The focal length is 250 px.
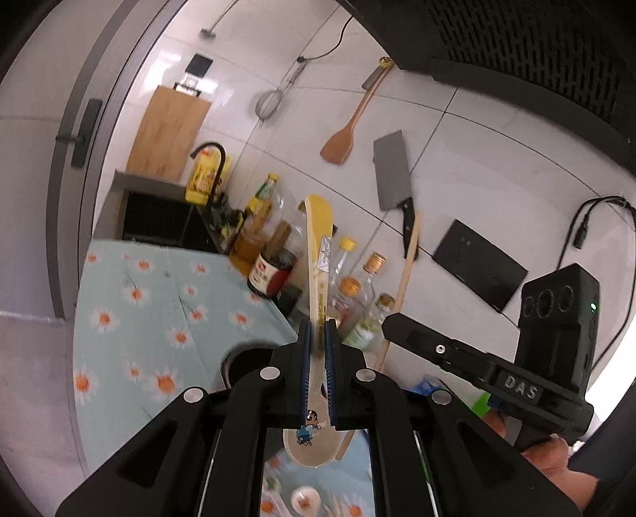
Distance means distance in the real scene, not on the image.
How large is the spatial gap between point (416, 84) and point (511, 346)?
61.8 cm

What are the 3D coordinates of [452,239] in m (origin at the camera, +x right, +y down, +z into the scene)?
(0.242, -0.049, 0.401)

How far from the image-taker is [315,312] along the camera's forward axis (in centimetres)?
12.4

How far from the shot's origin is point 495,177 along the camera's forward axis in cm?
34.9

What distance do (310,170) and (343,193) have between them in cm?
15.6

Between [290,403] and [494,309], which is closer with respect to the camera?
[290,403]

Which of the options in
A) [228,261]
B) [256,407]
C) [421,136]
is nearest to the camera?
[256,407]

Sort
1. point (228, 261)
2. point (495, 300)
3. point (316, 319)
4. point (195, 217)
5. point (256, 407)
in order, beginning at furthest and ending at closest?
point (195, 217), point (228, 261), point (495, 300), point (316, 319), point (256, 407)

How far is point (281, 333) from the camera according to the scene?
20.84 inches

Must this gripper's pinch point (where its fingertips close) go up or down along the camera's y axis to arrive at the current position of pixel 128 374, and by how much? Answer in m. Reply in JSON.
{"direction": "down", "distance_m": 0.121}

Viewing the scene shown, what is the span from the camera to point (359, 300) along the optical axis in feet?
1.549

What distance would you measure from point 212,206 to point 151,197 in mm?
267

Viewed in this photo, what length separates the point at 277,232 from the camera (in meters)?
0.567

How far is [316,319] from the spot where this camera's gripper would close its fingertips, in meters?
0.012

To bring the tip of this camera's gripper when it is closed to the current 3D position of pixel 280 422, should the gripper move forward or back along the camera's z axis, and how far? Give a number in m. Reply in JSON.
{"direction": "back", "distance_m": 0.064}

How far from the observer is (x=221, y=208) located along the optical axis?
0.903 meters

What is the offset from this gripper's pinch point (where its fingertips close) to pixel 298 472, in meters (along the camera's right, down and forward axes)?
(-0.030, 0.258, 0.127)

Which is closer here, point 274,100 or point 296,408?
point 296,408

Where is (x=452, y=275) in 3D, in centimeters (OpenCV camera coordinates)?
(24.2, 1.6, 40.3)

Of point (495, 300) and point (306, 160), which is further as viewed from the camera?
point (306, 160)

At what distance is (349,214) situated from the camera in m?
0.572

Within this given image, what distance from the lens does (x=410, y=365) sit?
438 mm

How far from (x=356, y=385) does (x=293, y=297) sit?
51.1cm

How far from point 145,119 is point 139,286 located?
69.9cm

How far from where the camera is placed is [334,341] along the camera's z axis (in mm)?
101

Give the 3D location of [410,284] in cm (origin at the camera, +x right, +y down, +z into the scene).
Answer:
(17.7, 3.5, 45.9)

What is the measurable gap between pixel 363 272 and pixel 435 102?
431 millimetres
